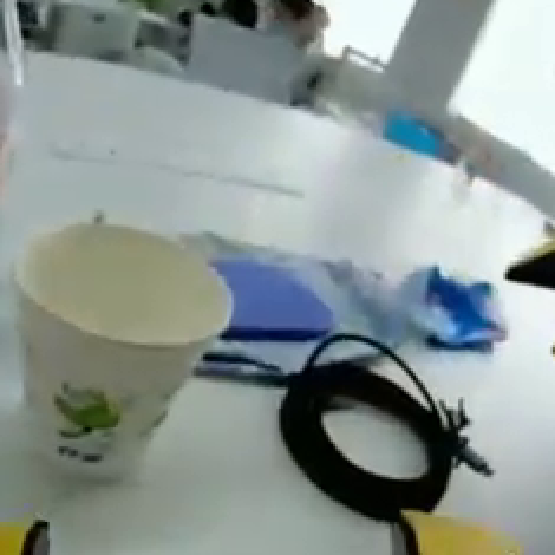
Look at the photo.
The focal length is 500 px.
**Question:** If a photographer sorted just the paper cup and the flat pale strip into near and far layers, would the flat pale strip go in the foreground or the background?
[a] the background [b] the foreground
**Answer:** a

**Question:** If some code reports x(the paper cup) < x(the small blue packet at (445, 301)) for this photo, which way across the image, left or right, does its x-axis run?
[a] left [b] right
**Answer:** b

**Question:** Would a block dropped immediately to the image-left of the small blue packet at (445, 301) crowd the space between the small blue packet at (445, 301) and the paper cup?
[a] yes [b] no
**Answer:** a

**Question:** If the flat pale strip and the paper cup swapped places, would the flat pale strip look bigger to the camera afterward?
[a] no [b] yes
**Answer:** b

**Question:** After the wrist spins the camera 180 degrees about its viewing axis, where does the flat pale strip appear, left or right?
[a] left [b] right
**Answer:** b

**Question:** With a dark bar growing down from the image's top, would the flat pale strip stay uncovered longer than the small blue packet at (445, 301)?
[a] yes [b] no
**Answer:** b

